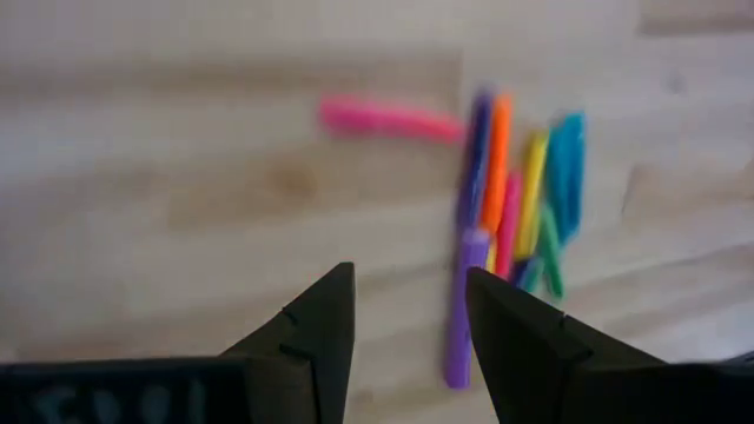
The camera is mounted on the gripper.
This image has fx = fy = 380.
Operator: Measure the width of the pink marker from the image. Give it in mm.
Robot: 18 mm
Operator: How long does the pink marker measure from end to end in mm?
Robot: 85 mm
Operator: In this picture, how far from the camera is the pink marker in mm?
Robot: 205 mm
